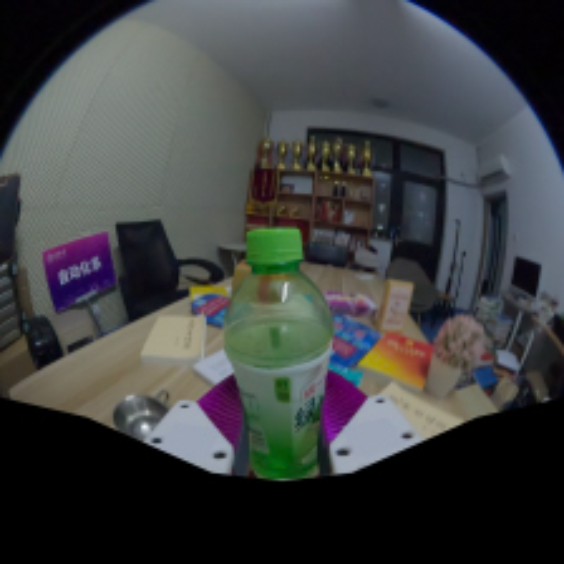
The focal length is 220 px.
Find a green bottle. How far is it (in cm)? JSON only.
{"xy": [278, 323], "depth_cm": 8.8}
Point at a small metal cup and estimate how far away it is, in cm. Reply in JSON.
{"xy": [137, 416], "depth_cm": 18.7}
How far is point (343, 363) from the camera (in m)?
0.409
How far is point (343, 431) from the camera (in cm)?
7.3
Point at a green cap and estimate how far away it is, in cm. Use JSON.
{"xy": [268, 248], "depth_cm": 9.5}
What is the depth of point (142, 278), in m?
1.223
